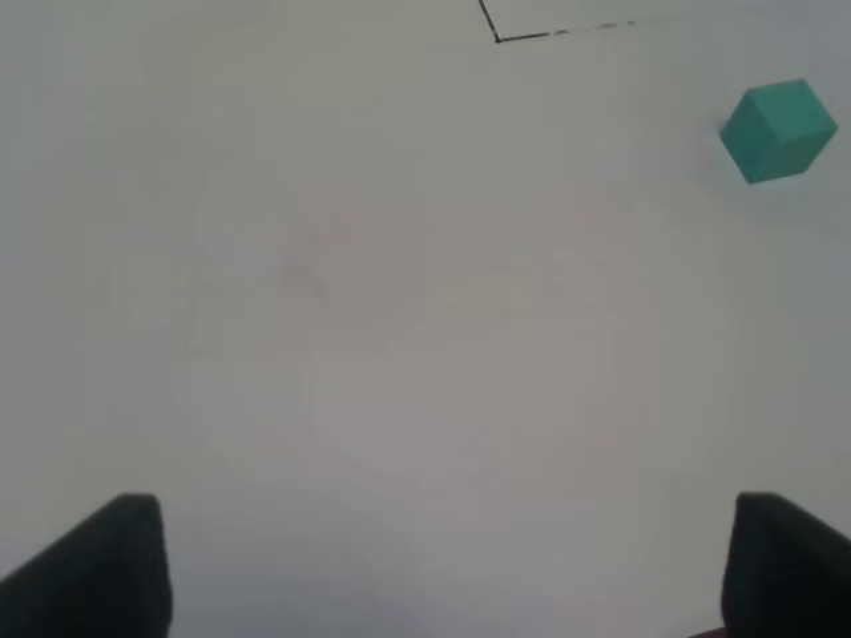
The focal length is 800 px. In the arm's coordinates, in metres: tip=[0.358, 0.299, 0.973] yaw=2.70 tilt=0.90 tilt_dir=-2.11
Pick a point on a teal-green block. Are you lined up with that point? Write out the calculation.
Teal-green block: pixel (778, 129)
Spot straight below the gripper: below the picture
Error right in the picture ≈ 0.214 m
Error up in the picture ≈ 0.268 m
Picture right, in the arm's axes = (cos(yaw), sin(yaw)) = (cos(2.70), sin(2.70)) = (-0.904, 0.427)
Picture up, in the arm's axes = (-sin(yaw), cos(yaw)) = (-0.427, -0.904)
Move = error right × picture right + error up × picture up = 0.214 × (-0.904, 0.427) + 0.268 × (-0.427, -0.904) = (-0.308, -0.151) m
Goal = tip + move = (0.358, 0.299) + (-0.308, -0.151) = (0.050, 0.148) m
Length of the move = √((-0.308)² + (-0.151)²) = 0.343 m
Lined up (within 0.02 m)? 0.343 ≥ 0.02, so no
